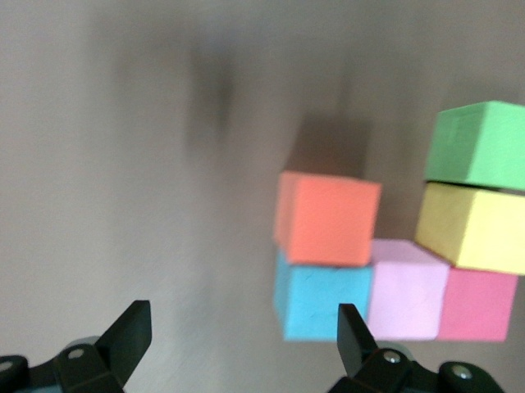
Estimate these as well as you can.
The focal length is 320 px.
**To drag a cursor across this photo from the red-orange block seen at column 325, row 216 to the yellow block seen at column 469, row 225, which way would you move the mouse, right or left?**
right

**If the robot finishes with the red-orange block seen at column 325, row 216 and moves on to the yellow block seen at column 469, row 225, is its sideways motion in the image to the left or right?**
right

